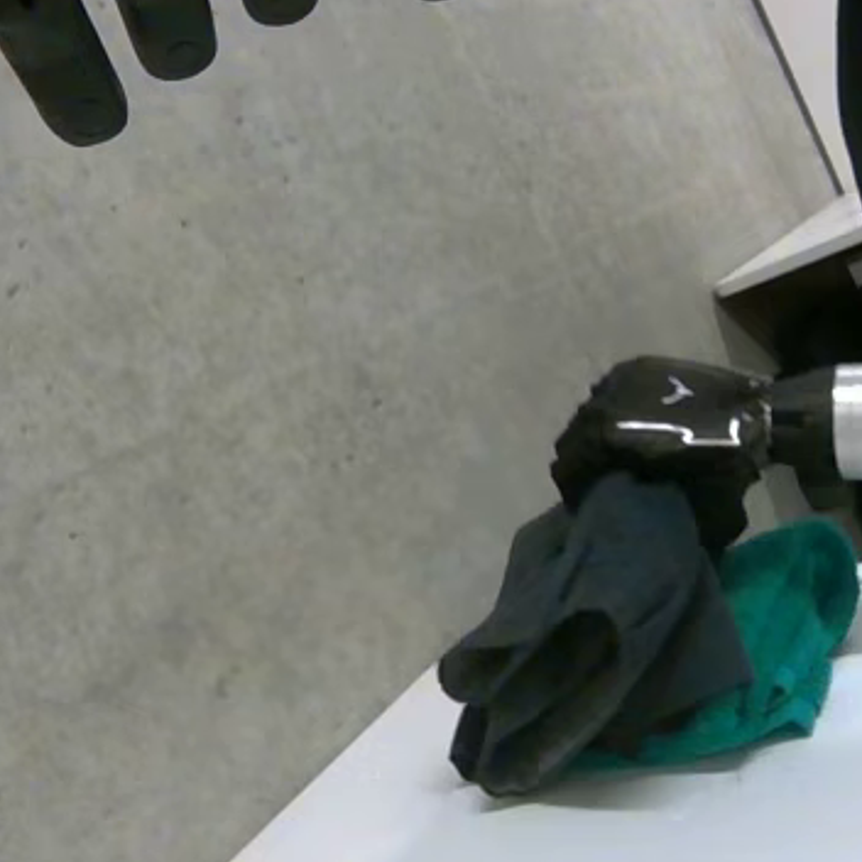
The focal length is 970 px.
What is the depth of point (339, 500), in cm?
88.7
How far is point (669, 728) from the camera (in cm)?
53.5
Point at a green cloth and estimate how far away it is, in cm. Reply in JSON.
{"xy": [789, 581], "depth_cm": 56.1}
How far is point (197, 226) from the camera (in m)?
0.86
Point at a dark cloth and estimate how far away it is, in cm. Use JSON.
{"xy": [603, 642], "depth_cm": 51.7}
